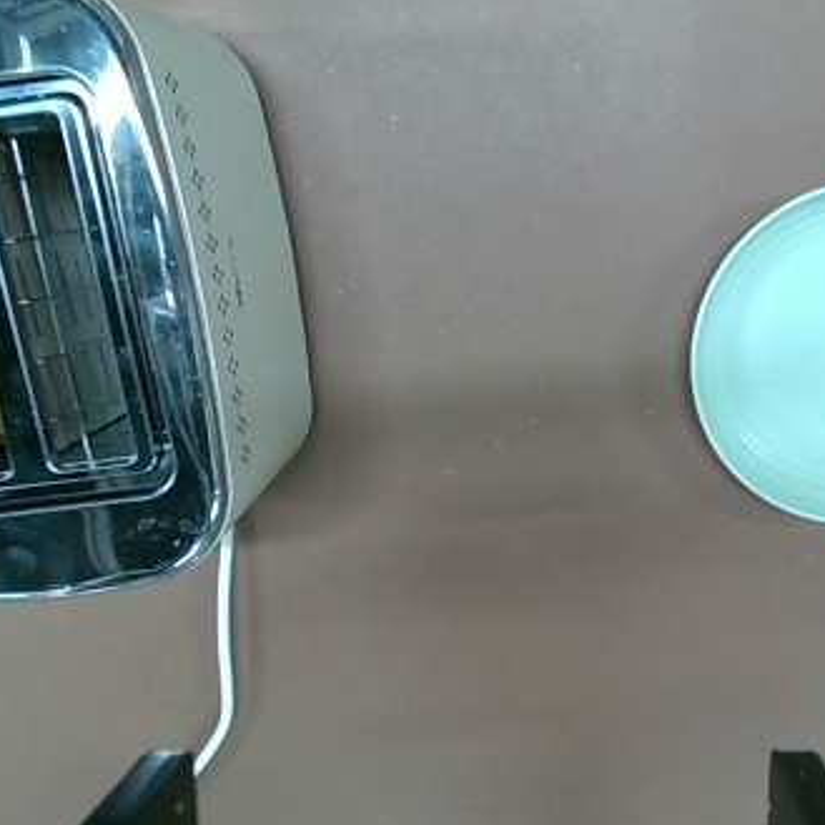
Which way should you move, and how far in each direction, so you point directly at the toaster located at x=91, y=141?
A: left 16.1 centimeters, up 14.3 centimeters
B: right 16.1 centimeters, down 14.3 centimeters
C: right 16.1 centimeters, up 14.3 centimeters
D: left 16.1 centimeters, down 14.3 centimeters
A: left 16.1 centimeters, up 14.3 centimeters
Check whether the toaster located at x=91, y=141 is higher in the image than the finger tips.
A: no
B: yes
B: yes
